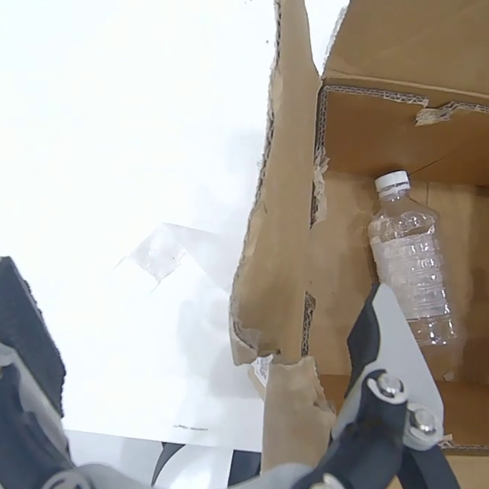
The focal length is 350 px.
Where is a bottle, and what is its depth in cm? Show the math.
Pixel: (403, 229)
Endpoints: (380, 279), (443, 269)
Span in pixels = √((443 - 380)² + (279 - 269)²) = 64 px
Physical span ≈ 6.0 cm
Distance = focal length · physical span / span in pixels = 350 · 6.0 / 64 = 32.8 cm
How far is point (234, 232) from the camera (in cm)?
37.4
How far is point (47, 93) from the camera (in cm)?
37.2
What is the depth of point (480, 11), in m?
0.156
